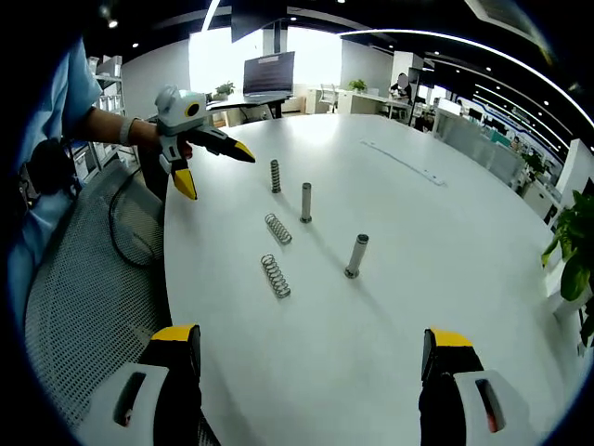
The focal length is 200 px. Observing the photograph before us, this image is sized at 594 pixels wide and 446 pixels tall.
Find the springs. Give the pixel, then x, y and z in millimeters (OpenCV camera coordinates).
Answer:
(276,275), at (-33, 42, 209)

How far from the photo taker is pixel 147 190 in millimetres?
291

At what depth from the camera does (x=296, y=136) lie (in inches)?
22.70

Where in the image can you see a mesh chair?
(83, 307)

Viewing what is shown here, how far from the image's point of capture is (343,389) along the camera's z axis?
0.437ft

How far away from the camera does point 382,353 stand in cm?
15.6

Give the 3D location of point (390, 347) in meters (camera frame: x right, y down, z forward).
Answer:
(0.083, 0.109, 0.159)

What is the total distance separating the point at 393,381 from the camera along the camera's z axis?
0.441 feet

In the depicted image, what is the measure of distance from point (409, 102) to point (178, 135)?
14.086 ft

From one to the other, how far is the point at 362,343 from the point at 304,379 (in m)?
0.065

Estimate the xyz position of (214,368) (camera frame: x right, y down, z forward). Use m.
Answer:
(-0.086, 0.123, 0.140)

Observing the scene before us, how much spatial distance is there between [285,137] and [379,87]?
17.698ft

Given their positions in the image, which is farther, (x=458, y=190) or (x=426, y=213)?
(x=458, y=190)

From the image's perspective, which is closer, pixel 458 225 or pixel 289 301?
pixel 289 301

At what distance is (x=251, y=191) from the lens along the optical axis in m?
0.338

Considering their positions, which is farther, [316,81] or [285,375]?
[316,81]

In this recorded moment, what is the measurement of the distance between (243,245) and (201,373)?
0.165 meters

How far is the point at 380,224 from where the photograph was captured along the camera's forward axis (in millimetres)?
284

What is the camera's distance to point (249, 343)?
0.163 m
